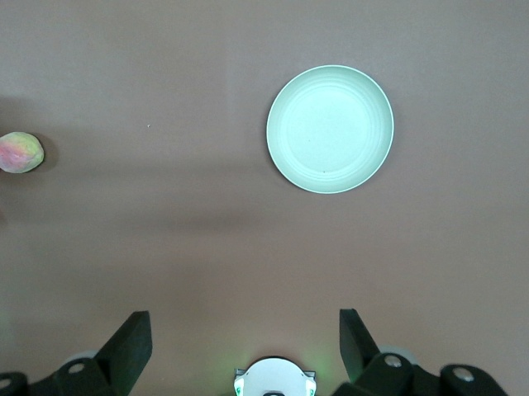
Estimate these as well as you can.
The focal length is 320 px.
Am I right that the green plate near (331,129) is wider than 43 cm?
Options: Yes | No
No
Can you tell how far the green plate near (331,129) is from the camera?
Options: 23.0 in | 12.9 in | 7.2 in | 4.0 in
23.0 in
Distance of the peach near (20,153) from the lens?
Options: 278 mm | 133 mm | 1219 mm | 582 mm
582 mm
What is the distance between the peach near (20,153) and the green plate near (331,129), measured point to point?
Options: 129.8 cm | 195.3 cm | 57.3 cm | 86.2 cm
57.3 cm
